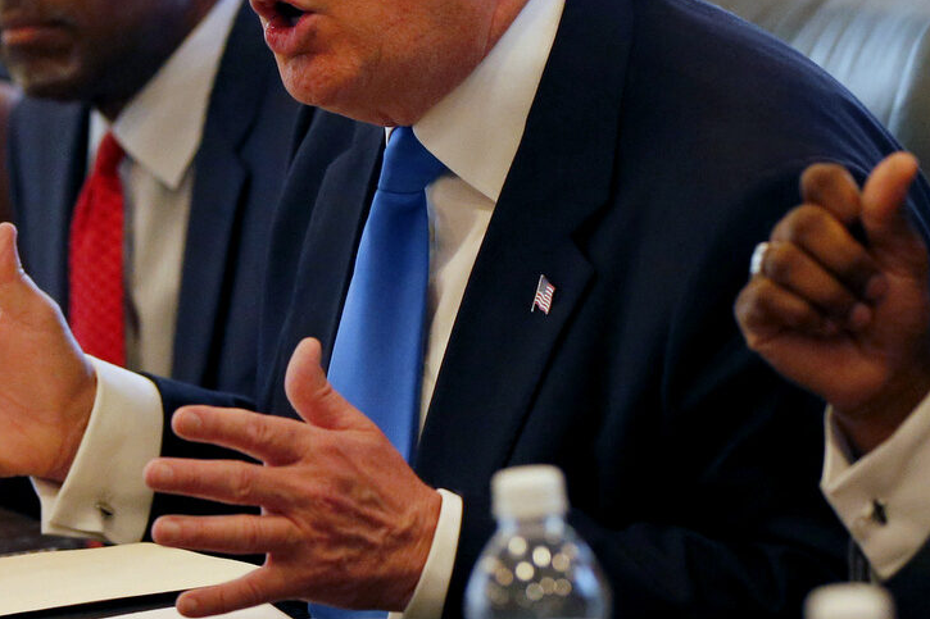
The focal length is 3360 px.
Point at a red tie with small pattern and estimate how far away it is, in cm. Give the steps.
Location: (100, 259)
Opposite edges: (98, 356), (107, 131)
Size in pixels = √((107 - 98)² + (356 - 131)²) = 225 px
Real size ≈ 15.1 cm
Depth = focal length · real size / size in pixels = 3360 · 15.1 / 225 = 225.5 cm
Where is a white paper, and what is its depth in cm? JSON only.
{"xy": [1, 588], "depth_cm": 170.2}
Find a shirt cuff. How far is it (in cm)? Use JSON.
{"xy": [902, 478], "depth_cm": 148.8}
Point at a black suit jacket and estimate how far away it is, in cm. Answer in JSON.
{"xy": [630, 318], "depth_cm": 166.3}
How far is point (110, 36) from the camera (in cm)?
225.6
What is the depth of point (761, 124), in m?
1.693
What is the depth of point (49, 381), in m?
1.752
